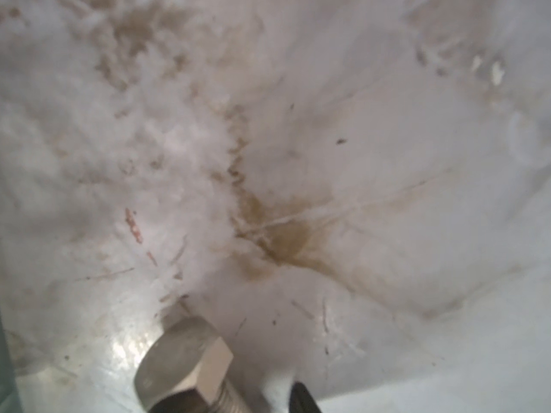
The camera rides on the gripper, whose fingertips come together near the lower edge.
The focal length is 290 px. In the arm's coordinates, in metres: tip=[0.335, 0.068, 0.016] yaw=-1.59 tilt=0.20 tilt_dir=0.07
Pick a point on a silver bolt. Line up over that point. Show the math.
Silver bolt: at (184, 389)
Spot straight below the gripper: (237, 400)
Error right in the image ≈ -0.012 m
Error up in the image ≈ 0.021 m
Image right, in the arm's axes = (cos(yaw), sin(yaw)) = (cos(-1.59), sin(-1.59)) = (-0.019, -1.000)
Image up, in the arm's axes = (-sin(yaw), cos(yaw)) = (1.000, -0.019)
Move = error right × image right + error up × image up = -0.012 × (-0.019, -1.000) + 0.021 × (1.000, -0.019) = (0.021, 0.012) m
New position = tip + move = (0.335, 0.068) + (0.021, 0.012) = (0.356, 0.080) m
Length of the move = √(0.021² + 0.012²) = 0.024 m
Lined up already (within 0.02 m)? 0.024 ≥ 0.02, so no
